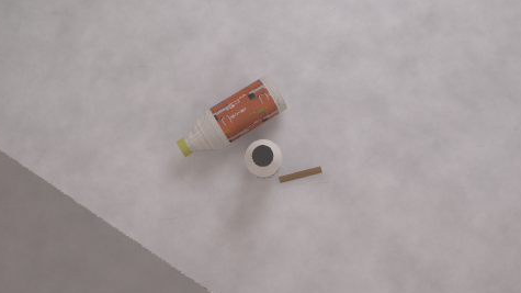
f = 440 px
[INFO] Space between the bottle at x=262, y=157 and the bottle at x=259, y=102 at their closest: 1 in
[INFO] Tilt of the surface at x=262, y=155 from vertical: 90°
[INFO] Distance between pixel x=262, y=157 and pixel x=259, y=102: 5 in
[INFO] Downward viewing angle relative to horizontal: 84°
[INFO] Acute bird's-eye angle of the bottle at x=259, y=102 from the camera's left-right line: 31°
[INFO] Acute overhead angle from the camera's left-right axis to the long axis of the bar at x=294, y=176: 14°
